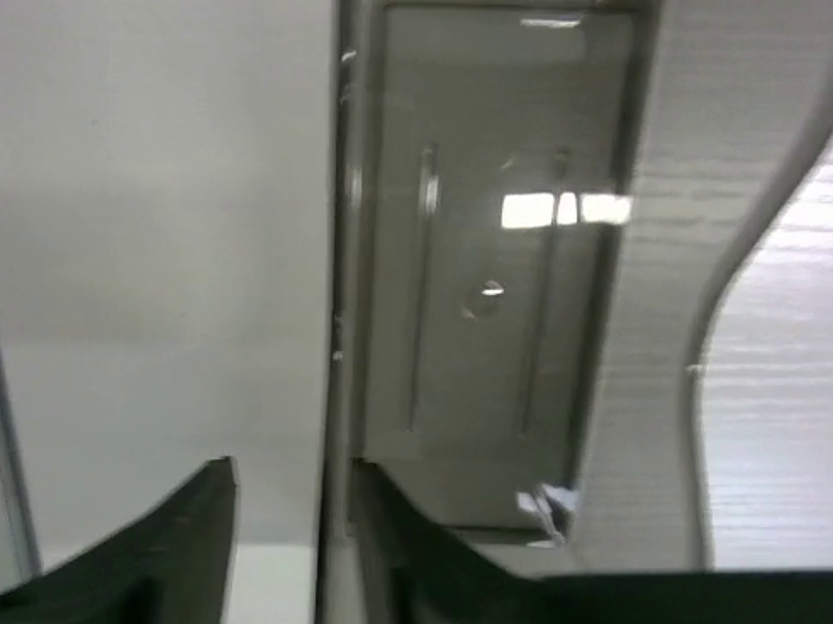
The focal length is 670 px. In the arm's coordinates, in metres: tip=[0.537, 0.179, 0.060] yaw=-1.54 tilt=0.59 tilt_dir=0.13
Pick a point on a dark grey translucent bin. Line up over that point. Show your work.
Dark grey translucent bin: pixel (484, 324)
Going straight down, the gripper lands at: (306, 419)
Error right in the picture ≈ 0.047 m
Error up in the picture ≈ 0.028 m
Picture right, in the arm's axes = (cos(yaw), sin(yaw)) = (cos(-1.54), sin(-1.54)) = (0.031, -1.000)
Picture up, in the arm's axes = (-sin(yaw), cos(yaw)) = (1.000, 0.031)
Move = error right * picture right + error up * picture up = 0.047 * (0.031, -1.000) + 0.028 * (1.000, 0.031) = (0.029, -0.046) m
Goal = tip + move = (0.537, 0.179) + (0.029, -0.046) = (0.566, 0.133) m
Length of the move = sqrt(0.029^2 + (-0.046)^2) = 0.054 m
Already lined up (within 0.02 m)? 0.054 >= 0.02, so no
